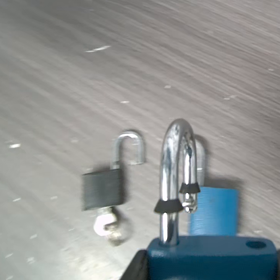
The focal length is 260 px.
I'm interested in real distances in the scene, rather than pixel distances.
> How far is pixel (x=50, y=63) from pixel (x=243, y=85)?
Looks like 195 mm.
> How far does pixel (x=243, y=85) lie from the point of view of this shot?
209 mm from the camera.
> Where along the depth axis is pixel (x=79, y=220), counting from the camera?
Maybe 250 mm.
> Between pixel (x=105, y=227) and pixel (x=34, y=3), which is further from where the shot was taken?
The farther one is pixel (x=34, y=3).
